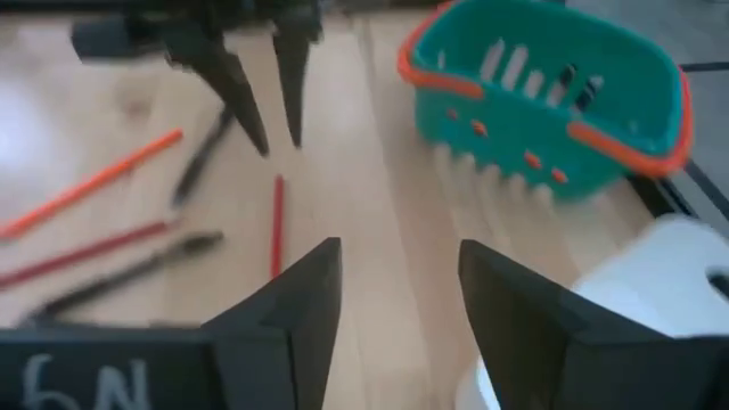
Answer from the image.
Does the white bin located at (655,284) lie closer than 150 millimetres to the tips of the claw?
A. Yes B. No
B. No
